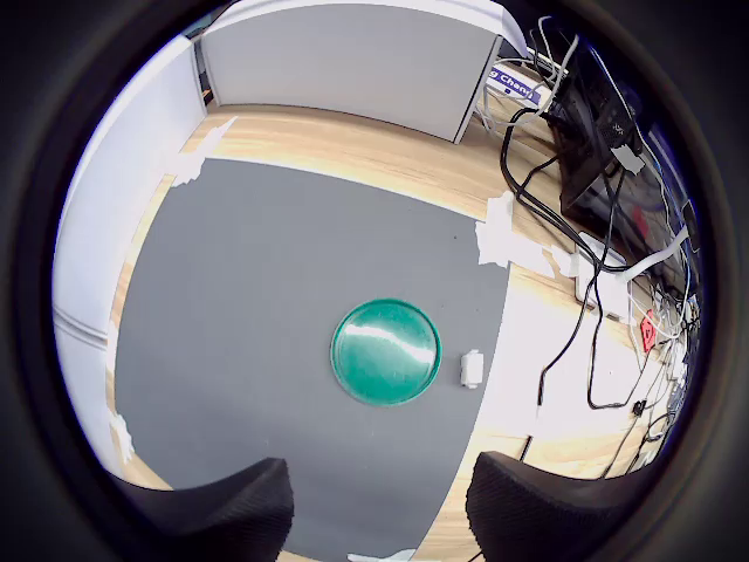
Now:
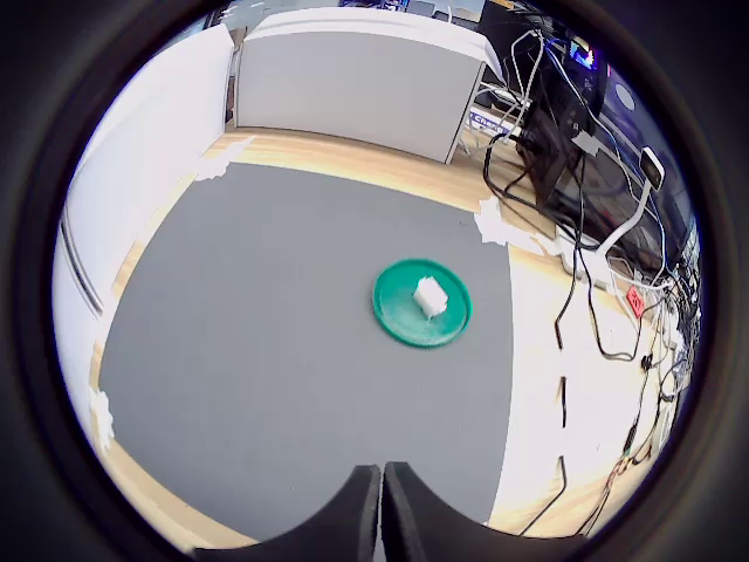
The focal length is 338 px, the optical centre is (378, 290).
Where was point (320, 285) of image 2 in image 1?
[282, 326]
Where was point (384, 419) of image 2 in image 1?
[333, 462]
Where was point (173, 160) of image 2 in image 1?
[148, 172]
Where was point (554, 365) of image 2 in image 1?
[523, 426]
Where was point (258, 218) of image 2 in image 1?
[227, 238]
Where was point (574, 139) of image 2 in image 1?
[613, 150]
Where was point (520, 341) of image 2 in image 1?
[491, 394]
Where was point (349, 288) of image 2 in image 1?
[310, 331]
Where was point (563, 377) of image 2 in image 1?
[529, 437]
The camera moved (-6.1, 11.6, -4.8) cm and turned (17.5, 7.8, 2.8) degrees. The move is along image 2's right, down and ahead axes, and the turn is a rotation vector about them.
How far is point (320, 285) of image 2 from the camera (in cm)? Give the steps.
Same point in image 1: (282, 326)
Lens distortion: small
Without the rotation = (282, 326) rotated by (-17.5, -7.8, -2.8) degrees = (223, 450)
Parallax in y = 450 - 285 = 165 px
Pixels from centre = 450 - 290 = 160 px
Depth = (focal length × move down - pixels from centre × move ahead) / parallax = (338 × 11.6 - 160 × (-4.8)) / 165 = (3920.8 - (-768)) / 165 = 4688.8 / 165 = 28.4 cm
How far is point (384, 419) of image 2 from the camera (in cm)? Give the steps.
Same point in image 1: (333, 462)
Lens distortion: too large to triangulate
Depth ≈ 22.4 cm
